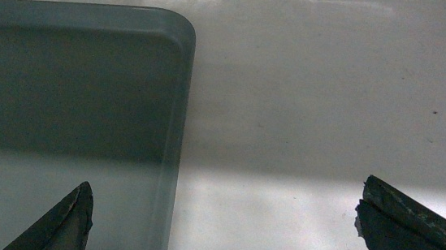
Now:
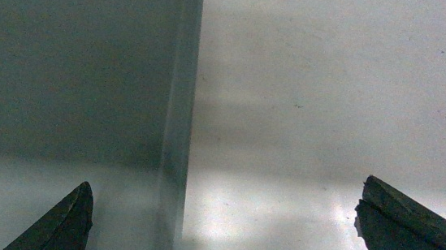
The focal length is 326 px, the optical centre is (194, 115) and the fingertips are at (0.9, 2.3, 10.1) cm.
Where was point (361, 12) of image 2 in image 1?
[307, 65]
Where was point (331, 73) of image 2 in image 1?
[285, 104]
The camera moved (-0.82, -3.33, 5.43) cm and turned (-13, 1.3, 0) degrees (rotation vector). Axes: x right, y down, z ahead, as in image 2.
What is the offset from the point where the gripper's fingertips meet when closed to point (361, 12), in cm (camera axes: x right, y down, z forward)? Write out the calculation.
Match in image 1: (307, 65)
Lens distortion: small
Without the rotation = (307, 65) rotated by (13, -1.3, 0) degrees = (306, -14)
Shift in x = 306 - 361 = -55 px
Pixels from centre = 306 - 194 = 112 px
Depth = (focal length * move right - pixels from centre * move ahead) / shift = (326 * (-0.82) - 112 * 5.43) / (-55) = (-267.32 - 608.16) / (-55) = -875.48 / (-55) = 15.9 cm
Right of the camera = (x - centre x) * depth / focal length = (361 - 194) * 15.9 / 326 = 8.1 cm
Down from the camera = (y - centre y) * depth / focal length = (12 - 115) * 15.9 / 326 = -5.0 cm
From the fingertips = (right, down, depth) - fingertips = (8.1, -5.0, 15.9) - (0.9, 2.3, 10.1) = (7.2, -7.3, 5.8) cm
Is that point where the fingertips would close? no
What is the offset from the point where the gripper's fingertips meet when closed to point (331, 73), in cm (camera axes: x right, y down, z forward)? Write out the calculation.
Match in image 1: (285, 104)
Lens distortion: small
Without the rotation = (285, 104) rotated by (13, -1.3, 0) degrees = (280, 28)
Shift in x = 280 - 331 = -51 px
Pixels from centre = 280 - 194 = 86 px
Depth = (focal length * move right - pixels from centre * move ahead) / shift = (326 * (-0.82) - 86 * 5.43) / (-51) = (-267.32 - 466.98) / (-51) = -734.3 / (-51) = 14.4 cm
Right of the camera = (x - centre x) * depth / focal length = (331 - 194) * 14.4 / 326 = 6.1 cm
Down from the camera = (y - centre y) * depth / focal length = (73 - 115) * 14.4 / 326 = -1.9 cm
From the fingertips = (right, down, depth) - fingertips = (6.1, -1.9, 14.4) - (0.9, 2.3, 10.1) = (5.2, -4.2, 4.3) cm
Is that point where the fingertips would close? no
